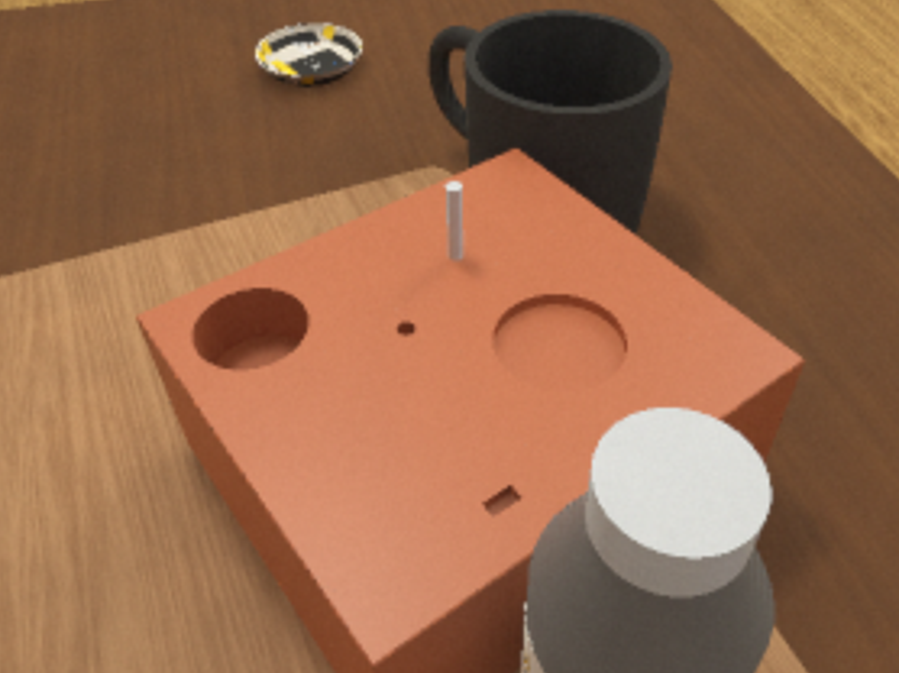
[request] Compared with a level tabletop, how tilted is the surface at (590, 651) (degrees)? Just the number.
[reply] 65
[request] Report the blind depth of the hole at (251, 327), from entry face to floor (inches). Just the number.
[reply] 0.8
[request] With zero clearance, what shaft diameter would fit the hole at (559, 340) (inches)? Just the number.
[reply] 1.5
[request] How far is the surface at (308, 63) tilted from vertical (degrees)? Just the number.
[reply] 84
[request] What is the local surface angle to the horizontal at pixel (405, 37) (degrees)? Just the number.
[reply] 0
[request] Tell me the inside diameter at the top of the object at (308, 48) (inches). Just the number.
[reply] 2.2
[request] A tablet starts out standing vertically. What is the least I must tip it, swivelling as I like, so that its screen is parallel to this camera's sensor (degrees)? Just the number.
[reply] 46
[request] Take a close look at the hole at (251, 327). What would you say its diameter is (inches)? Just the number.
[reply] 1.3
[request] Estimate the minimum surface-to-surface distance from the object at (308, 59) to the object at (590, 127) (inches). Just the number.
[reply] 3.2
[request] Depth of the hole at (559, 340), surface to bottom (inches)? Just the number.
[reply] 0.2
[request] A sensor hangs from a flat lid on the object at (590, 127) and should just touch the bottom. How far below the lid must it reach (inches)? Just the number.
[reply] 2.7
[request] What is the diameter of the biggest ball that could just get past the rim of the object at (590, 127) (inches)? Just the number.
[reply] 2.8
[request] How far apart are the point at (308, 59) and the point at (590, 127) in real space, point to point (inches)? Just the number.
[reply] 9.3
